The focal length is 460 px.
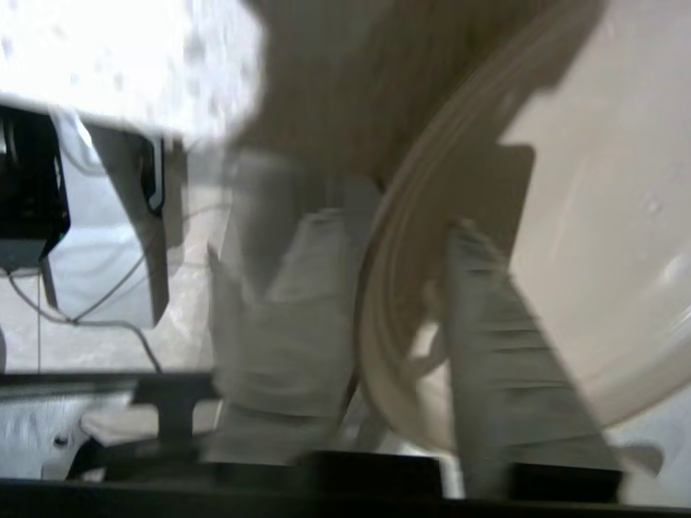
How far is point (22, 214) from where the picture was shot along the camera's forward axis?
2.298 feet

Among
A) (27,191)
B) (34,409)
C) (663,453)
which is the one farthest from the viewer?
(27,191)

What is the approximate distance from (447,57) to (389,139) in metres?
0.026

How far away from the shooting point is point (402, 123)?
0.131 metres

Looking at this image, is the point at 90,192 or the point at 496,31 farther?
the point at 90,192

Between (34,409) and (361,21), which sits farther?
(34,409)

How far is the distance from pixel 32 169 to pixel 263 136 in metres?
0.696

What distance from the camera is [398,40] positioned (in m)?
0.120

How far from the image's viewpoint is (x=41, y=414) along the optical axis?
0.705 feet

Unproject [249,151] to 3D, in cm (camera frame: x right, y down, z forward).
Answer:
(-2.6, -2.9, 12.6)

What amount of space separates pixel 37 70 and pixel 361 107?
77mm

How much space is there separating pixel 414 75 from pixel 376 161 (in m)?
0.025

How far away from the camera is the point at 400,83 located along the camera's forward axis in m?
0.126

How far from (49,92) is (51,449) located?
18.6 centimetres

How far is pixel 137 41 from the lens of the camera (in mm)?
105

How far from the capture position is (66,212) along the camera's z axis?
714 millimetres

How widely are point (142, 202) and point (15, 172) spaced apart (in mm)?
170

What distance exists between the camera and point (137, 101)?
0.366 feet

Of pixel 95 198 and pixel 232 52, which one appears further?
pixel 95 198

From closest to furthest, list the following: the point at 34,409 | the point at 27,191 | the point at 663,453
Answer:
the point at 34,409 → the point at 663,453 → the point at 27,191

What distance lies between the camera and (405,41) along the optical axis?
120 mm

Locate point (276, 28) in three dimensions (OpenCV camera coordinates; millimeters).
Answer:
(-17, -55, 111)

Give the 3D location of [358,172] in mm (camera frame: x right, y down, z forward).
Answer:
(4, -25, 134)
